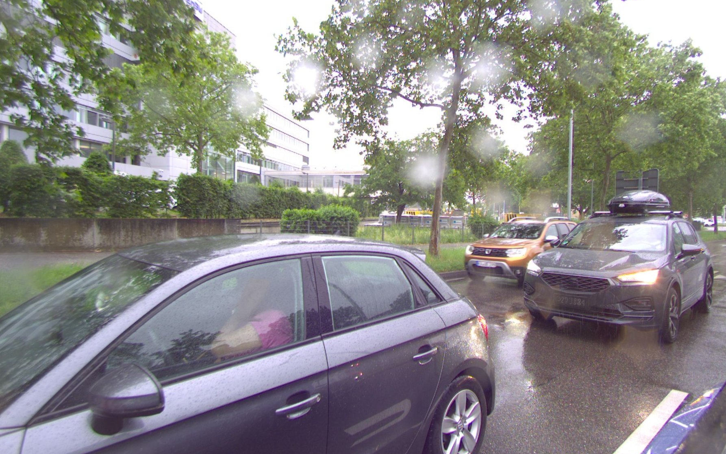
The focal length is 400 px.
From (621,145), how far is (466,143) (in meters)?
12.8

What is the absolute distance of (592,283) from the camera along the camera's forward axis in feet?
17.8

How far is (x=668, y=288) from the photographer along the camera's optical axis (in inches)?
200

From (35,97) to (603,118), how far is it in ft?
80.9

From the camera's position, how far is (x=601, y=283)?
211 inches

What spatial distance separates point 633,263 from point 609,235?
2.27 m

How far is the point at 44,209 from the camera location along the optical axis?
1399 centimetres

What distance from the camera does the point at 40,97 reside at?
7.23 meters

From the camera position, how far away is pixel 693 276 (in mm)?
5837

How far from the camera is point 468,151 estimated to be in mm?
15757

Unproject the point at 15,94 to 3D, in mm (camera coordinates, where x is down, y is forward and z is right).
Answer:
(-2198, 6868, -5993)

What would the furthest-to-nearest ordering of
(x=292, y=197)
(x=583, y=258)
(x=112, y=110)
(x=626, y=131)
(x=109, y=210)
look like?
(x=292, y=197)
(x=626, y=131)
(x=109, y=210)
(x=112, y=110)
(x=583, y=258)

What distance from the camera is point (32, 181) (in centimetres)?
1367

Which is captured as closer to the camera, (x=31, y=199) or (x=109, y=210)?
(x=31, y=199)

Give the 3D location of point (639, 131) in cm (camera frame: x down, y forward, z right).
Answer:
(-507, 2229, 1521)

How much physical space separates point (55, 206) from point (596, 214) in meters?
16.9

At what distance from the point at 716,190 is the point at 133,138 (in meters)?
56.9

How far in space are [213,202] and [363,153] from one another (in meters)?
7.72

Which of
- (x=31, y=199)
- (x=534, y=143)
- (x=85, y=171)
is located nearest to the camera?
(x=31, y=199)

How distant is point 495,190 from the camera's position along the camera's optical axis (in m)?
52.0

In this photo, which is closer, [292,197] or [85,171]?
[85,171]

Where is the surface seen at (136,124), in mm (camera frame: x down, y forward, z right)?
(-7079, 28619, -16232)

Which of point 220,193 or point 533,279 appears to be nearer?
point 533,279
